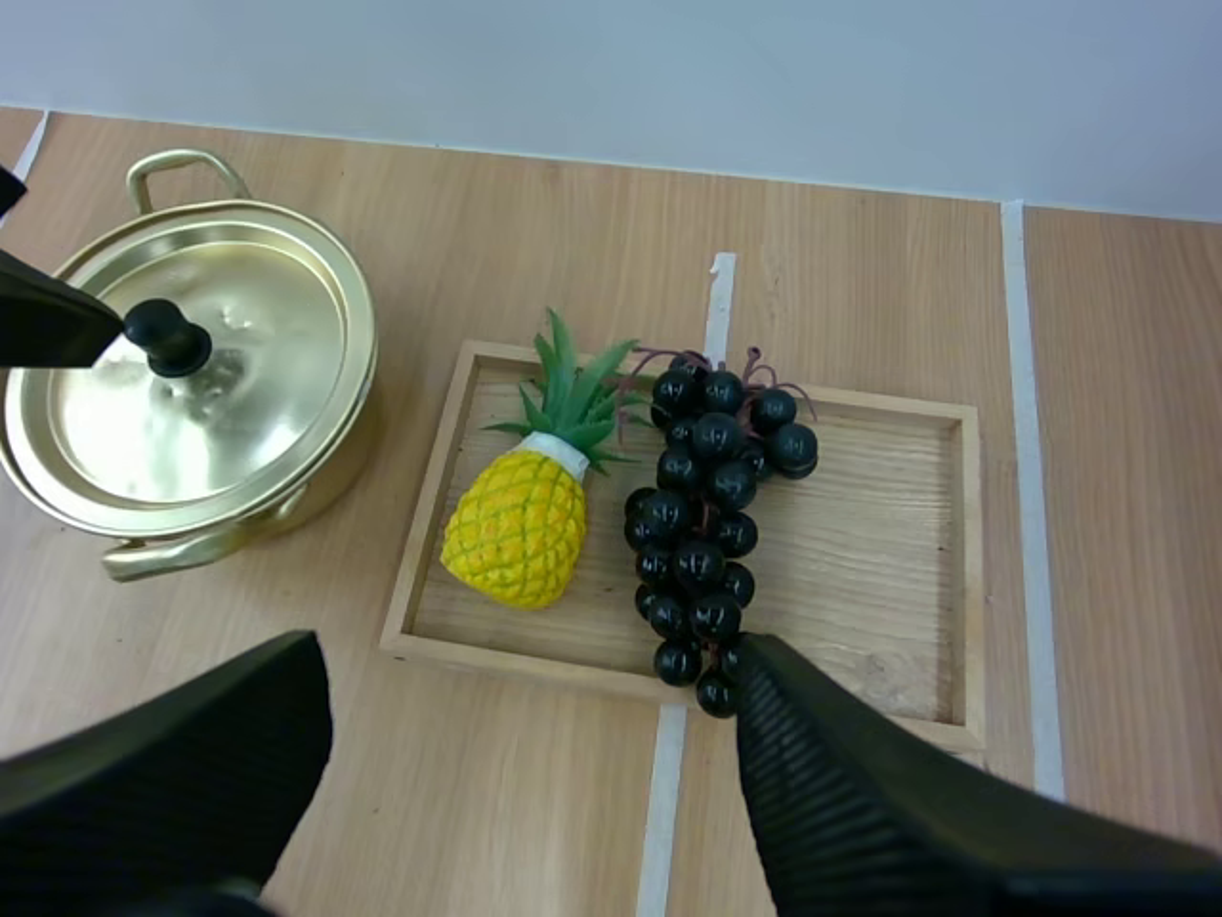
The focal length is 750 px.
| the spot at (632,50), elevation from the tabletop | 80 mm. |
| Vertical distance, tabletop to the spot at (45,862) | 284 mm. |
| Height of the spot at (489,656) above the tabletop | 23 mm. |
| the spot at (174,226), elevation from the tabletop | 75 mm. |
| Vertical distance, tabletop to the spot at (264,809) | 248 mm. |
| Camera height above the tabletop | 353 mm. |
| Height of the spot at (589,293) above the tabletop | 0 mm. |
